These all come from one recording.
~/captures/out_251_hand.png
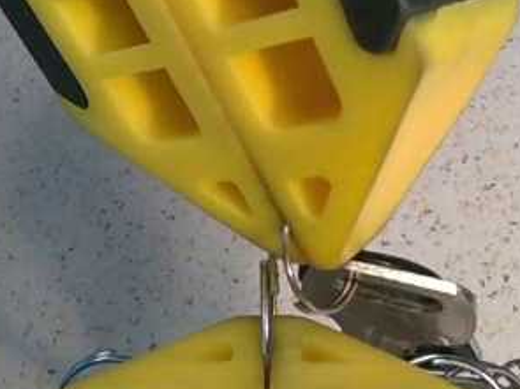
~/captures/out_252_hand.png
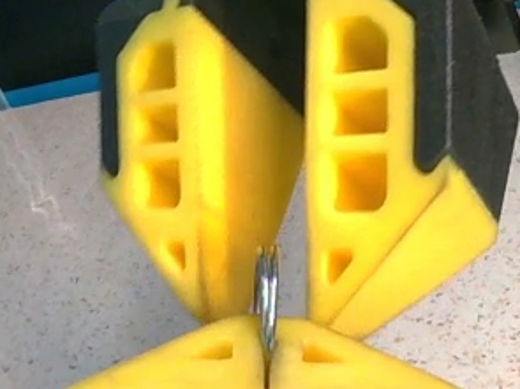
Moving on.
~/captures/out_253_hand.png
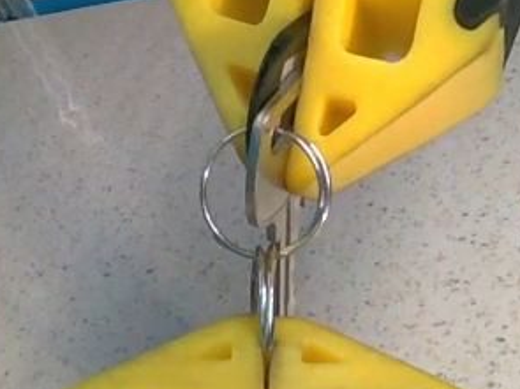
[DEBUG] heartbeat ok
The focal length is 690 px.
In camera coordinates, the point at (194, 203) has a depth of 47.5 centimetres.
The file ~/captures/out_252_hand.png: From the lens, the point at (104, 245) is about 55.2 centimetres away.
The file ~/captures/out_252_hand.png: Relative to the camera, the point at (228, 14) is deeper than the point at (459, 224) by 2.7 centimetres.
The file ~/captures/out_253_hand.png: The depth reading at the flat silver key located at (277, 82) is 9.6 centimetres.
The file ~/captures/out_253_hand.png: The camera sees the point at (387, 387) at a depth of 7.5 centimetres.
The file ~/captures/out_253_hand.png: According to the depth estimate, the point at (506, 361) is 32.6 centimetres from the camera.
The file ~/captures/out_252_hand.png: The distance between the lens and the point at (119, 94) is 14.0 centimetres.
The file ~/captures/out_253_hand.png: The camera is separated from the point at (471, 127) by 44.0 centimetres.
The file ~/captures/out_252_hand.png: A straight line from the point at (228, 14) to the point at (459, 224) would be 6.4 centimetres long.
